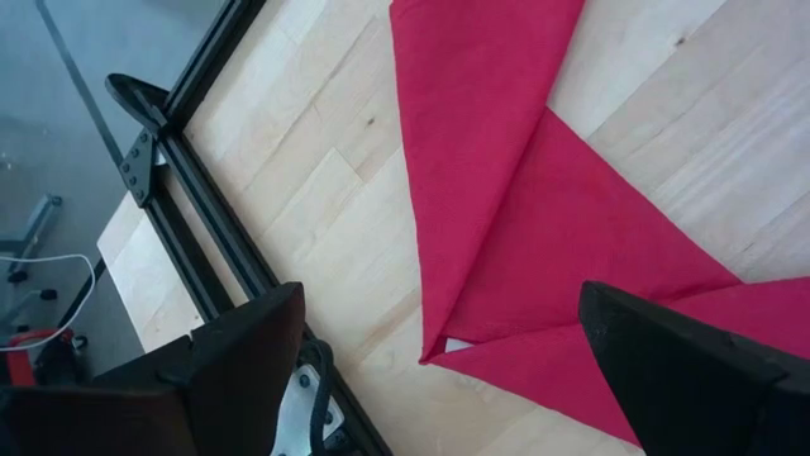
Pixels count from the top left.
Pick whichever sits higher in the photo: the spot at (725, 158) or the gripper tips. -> The spot at (725, 158)
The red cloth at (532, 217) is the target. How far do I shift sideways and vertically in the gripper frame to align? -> Right 0.064 m, down 0.020 m
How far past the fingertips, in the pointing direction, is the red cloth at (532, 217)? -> 0.138 m
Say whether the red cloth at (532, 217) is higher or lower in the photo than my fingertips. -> Higher
